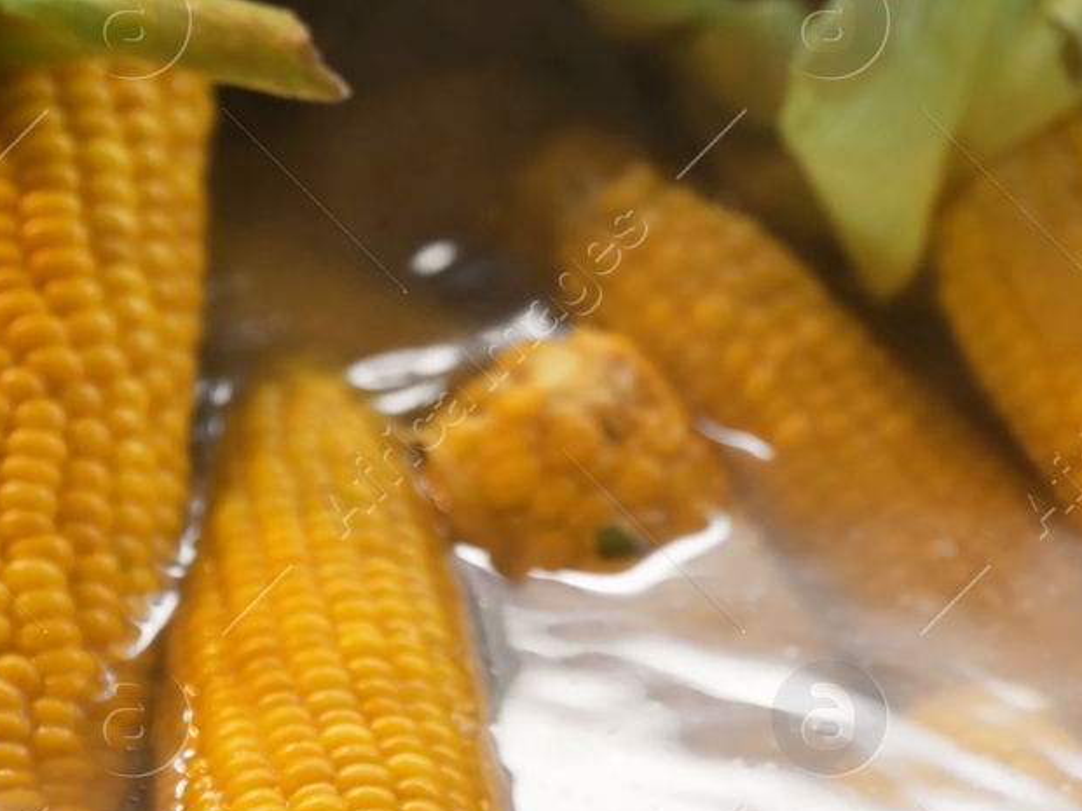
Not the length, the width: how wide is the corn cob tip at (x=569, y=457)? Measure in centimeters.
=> ~4.1 centimeters
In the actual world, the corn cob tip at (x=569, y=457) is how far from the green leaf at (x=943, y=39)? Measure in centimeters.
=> ~8.1 centimeters
